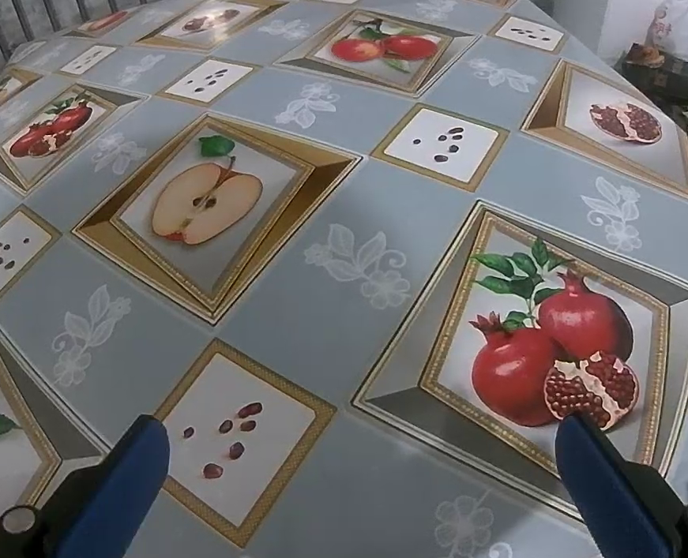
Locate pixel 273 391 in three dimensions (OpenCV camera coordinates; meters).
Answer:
(-0.029, 0.046, 0.195)

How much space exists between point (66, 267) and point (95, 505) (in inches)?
8.62

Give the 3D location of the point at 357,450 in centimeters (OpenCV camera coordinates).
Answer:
(0.5, 6.5, 17.7)

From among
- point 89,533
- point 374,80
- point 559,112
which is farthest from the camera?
point 374,80

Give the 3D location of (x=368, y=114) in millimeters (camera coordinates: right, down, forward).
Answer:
(16, -109, 309)

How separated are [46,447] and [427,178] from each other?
24.2cm

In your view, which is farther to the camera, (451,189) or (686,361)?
(451,189)

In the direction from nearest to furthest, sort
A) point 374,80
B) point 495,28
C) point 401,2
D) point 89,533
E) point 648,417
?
point 89,533
point 648,417
point 374,80
point 495,28
point 401,2

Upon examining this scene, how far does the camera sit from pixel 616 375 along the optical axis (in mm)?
181

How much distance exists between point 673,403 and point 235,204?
0.245 meters

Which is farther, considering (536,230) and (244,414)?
(536,230)

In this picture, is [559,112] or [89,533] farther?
[559,112]

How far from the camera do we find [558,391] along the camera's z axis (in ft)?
0.592

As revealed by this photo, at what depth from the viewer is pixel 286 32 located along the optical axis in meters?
0.408

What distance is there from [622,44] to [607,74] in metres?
1.179

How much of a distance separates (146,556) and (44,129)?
0.367 metres

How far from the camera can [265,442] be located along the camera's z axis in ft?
0.596

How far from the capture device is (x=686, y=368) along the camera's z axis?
0.177m

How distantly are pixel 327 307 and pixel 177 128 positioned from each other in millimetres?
197

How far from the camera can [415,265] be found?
230 millimetres

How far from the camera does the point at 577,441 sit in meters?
0.091

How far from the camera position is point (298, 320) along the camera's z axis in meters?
0.216

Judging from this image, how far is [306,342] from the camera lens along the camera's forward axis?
8.24 inches
